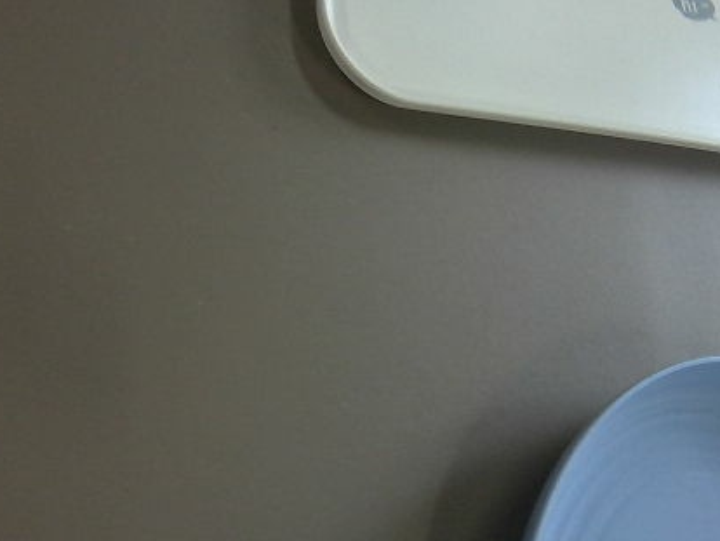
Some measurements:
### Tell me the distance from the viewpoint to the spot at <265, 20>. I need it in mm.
about 295 millimetres

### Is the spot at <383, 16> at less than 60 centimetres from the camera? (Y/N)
Y

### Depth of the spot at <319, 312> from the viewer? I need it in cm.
about 28.2 centimetres

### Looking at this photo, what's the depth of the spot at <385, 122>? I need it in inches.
about 12.1 inches

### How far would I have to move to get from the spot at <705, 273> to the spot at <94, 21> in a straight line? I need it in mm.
about 273 millimetres

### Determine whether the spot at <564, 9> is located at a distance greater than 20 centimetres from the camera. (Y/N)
Y

